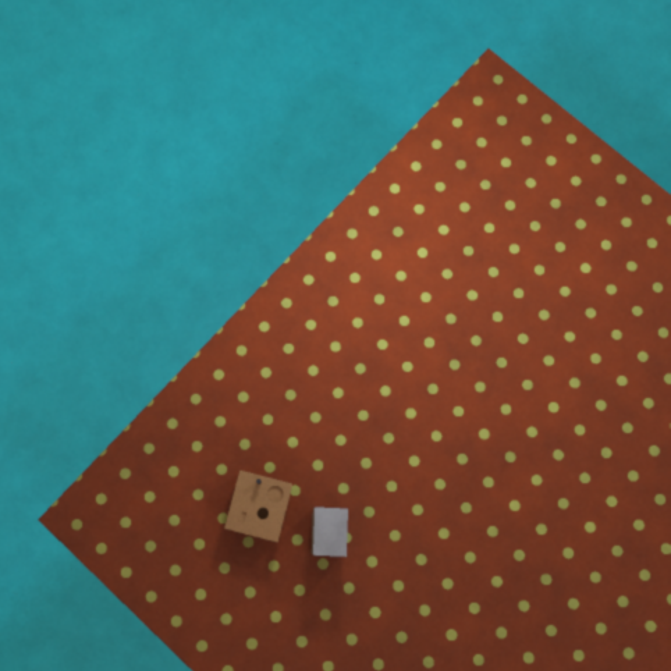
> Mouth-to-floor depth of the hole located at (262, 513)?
1.9 centimetres.
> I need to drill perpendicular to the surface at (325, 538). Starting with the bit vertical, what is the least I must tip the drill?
0 deg.
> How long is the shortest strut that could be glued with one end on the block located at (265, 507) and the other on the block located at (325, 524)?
3.9 centimetres.
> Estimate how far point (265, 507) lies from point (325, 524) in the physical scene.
9.3 centimetres.
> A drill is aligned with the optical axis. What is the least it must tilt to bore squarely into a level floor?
14 deg.
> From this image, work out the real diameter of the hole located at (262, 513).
1.7 centimetres.
